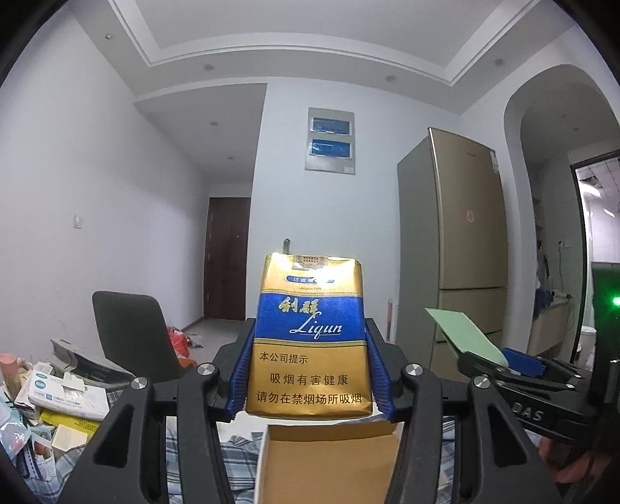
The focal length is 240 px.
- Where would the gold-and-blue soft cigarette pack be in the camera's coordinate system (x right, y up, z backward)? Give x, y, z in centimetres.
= 0.0, -4.2, -9.1
